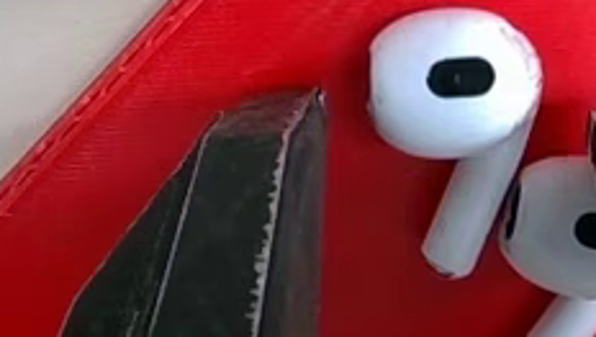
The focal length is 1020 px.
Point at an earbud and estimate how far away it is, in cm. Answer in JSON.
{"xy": [450, 70], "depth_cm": 9.1}
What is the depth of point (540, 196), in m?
0.101
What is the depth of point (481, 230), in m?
0.104
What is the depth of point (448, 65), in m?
0.091
